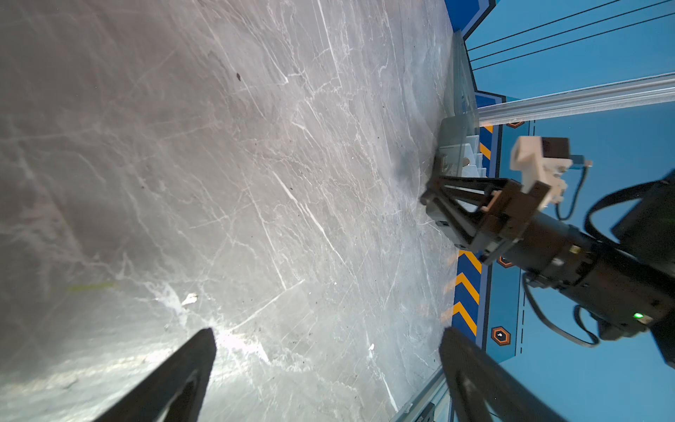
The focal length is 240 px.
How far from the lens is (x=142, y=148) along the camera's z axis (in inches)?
4.52

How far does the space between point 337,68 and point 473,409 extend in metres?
0.238

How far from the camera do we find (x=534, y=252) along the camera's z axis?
0.742 ft

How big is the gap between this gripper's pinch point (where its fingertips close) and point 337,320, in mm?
161

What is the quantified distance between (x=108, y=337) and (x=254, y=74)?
0.157 metres

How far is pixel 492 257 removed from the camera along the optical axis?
0.256m

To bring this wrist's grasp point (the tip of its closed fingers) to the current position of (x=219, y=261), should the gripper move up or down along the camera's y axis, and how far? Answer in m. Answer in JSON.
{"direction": "up", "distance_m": 0.019}

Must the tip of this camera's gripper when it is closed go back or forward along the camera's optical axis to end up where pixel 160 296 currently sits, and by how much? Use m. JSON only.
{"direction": "forward", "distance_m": 0.030}

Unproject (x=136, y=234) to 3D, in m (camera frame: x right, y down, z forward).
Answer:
(-0.093, 0.013, 0.115)

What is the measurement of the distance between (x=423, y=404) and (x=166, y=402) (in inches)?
22.77

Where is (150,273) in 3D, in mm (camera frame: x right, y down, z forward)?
(-91, 31, 120)

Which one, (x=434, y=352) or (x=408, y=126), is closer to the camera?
(x=408, y=126)

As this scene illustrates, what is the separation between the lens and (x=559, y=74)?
572 mm

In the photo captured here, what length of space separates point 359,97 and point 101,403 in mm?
278

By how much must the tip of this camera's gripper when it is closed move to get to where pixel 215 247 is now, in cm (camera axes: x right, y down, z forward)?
(-6.8, -2.8, 5.0)

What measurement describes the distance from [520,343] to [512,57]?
0.671m

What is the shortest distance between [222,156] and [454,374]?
0.154m

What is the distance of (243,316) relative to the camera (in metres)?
0.161

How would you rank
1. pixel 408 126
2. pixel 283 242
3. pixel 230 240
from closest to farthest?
pixel 230 240, pixel 283 242, pixel 408 126

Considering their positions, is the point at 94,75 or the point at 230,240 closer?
the point at 94,75

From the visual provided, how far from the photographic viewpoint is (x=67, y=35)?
9.5 cm

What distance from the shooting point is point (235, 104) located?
0.149 m

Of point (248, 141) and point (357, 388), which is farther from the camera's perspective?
point (357, 388)

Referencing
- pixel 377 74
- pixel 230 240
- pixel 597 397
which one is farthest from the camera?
pixel 597 397

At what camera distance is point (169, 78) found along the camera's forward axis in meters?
0.122

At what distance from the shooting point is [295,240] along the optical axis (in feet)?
0.638

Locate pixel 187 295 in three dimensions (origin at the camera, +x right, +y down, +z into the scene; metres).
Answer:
(-0.080, 0.047, 0.134)
